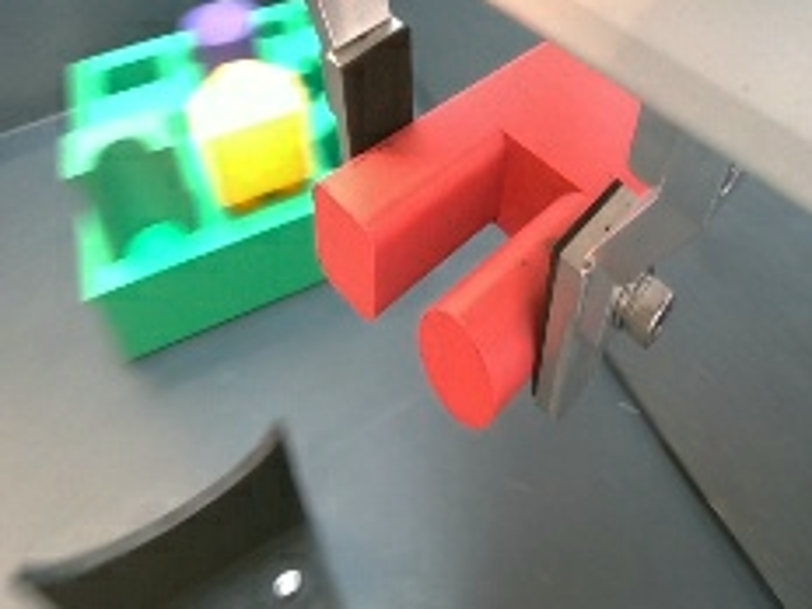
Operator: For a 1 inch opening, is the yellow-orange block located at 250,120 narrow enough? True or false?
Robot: False
